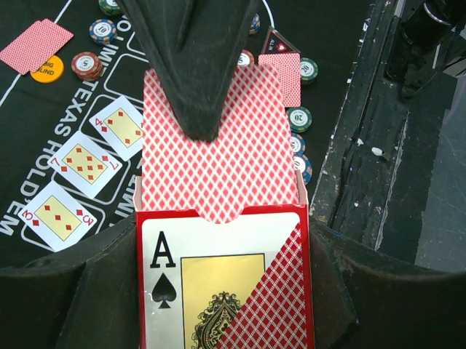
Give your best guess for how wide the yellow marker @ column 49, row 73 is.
A grasp on the yellow marker @ column 49, row 73 requires a jaw opening of about 2 inches.
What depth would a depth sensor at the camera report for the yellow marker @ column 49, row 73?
The distance between the lens and the yellow marker @ column 49, row 73 is 17 inches.
